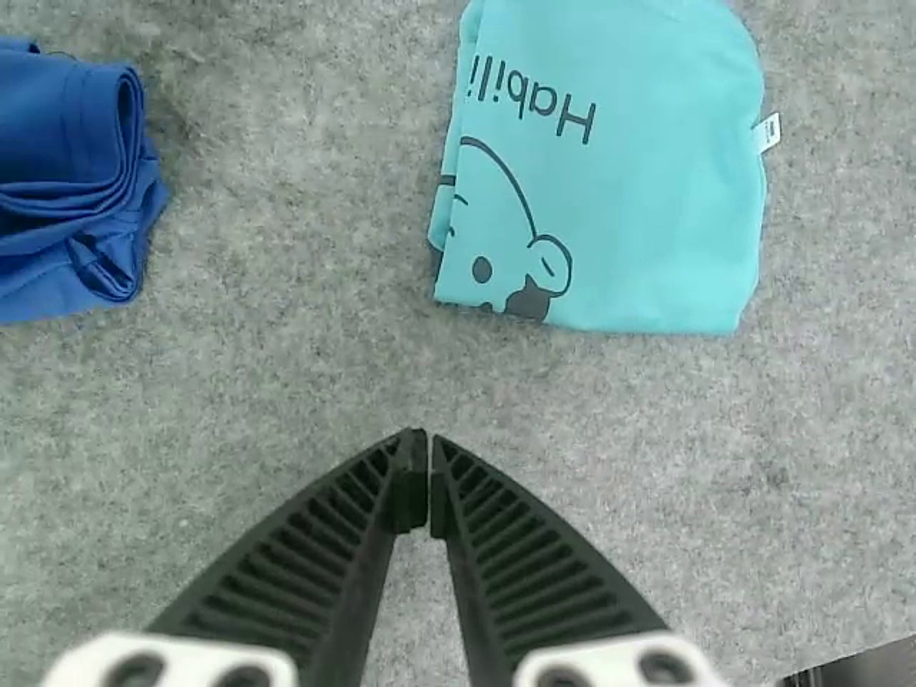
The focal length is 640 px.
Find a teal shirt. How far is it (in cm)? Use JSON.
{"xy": [600, 172], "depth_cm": 29.5}
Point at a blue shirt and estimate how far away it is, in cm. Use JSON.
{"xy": [63, 172], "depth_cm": 22.8}
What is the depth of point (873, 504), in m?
0.350
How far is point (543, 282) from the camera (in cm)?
28.8
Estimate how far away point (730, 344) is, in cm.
33.0
